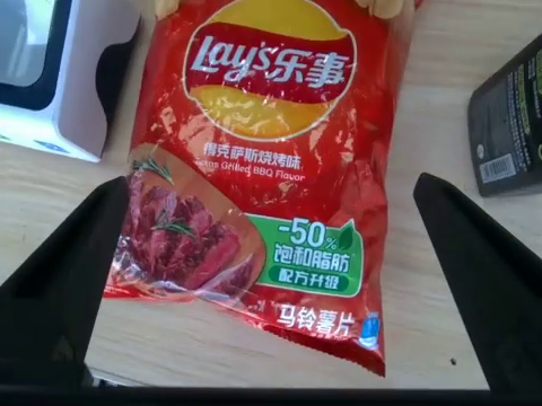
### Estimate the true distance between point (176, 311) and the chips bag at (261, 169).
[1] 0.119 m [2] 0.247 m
1

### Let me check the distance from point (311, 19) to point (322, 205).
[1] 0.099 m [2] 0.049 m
1

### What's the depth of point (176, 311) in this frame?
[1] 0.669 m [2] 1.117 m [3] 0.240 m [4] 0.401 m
3

